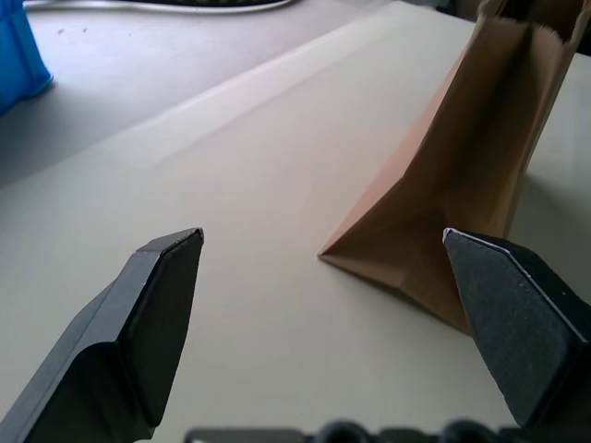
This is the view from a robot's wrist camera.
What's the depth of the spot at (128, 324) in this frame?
In camera coordinates, the spot at (128, 324) has a depth of 6.2 centimeters.
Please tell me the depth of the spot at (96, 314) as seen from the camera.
The distance between the camera and the spot at (96, 314) comes out to 6.3 centimeters.
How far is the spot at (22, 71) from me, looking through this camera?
From where the picture was taken, the spot at (22, 71) is about 26.6 centimeters away.
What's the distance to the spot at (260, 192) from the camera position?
The range from the camera to the spot at (260, 192) is 23.8 centimeters.
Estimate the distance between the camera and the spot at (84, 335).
The spot at (84, 335) is at a depth of 6.0 centimeters.
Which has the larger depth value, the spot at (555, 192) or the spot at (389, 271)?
Checking the spot at (555, 192) against the spot at (389, 271), the farther from the camera turns out to be the spot at (555, 192).
